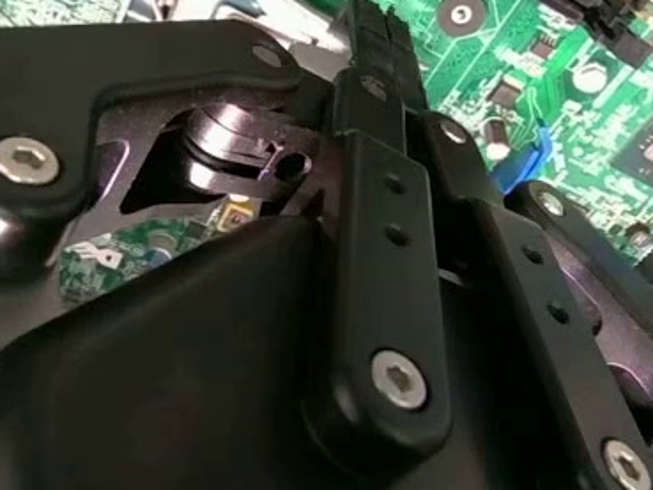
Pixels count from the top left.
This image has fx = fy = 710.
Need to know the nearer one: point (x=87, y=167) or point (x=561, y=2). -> Point (x=87, y=167).
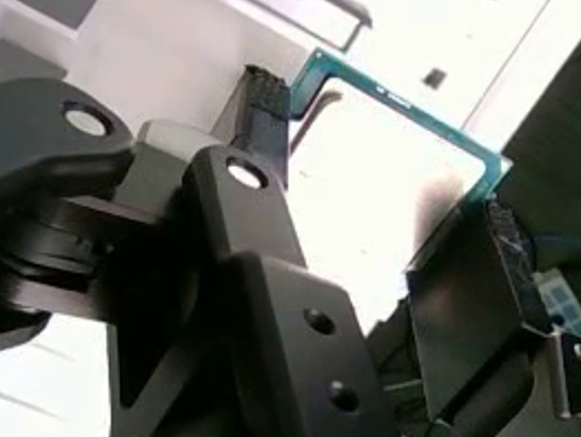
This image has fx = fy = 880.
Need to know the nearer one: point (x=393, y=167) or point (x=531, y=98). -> Point (x=393, y=167).
